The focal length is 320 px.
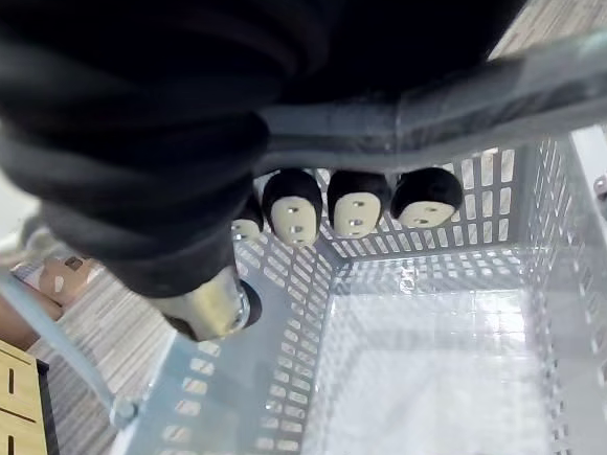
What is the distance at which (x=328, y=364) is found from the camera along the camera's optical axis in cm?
34.1

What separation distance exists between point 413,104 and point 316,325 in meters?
0.318

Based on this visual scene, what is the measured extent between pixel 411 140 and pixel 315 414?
32.5 cm

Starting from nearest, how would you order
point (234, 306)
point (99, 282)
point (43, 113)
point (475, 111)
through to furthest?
point (43, 113), point (475, 111), point (234, 306), point (99, 282)

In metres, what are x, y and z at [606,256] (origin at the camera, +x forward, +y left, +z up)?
(0.122, -0.115, -0.011)

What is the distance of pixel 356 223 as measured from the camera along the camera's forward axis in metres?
0.106

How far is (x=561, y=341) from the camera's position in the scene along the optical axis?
180 mm

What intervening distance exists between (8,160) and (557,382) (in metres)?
0.272

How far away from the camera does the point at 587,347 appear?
0.142m

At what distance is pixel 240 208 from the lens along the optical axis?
0.242 ft

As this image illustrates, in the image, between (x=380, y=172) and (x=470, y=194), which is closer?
(x=380, y=172)

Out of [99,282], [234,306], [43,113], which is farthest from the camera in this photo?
[99,282]

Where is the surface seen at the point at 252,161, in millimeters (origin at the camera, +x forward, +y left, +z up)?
(66, 11, 14)

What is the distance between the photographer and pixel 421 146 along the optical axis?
0.072 m

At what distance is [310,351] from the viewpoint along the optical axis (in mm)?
340

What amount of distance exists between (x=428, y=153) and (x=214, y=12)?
0.165 ft

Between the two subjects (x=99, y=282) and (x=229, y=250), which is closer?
(x=229, y=250)

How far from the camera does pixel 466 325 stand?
0.316 m

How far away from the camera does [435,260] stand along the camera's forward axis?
36.5cm

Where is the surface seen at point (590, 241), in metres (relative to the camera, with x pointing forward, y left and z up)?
(0.134, -0.119, -0.006)

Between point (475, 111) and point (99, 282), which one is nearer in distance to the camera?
point (475, 111)

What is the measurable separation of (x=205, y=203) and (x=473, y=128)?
5.6 cm

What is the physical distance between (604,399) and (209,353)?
0.689ft
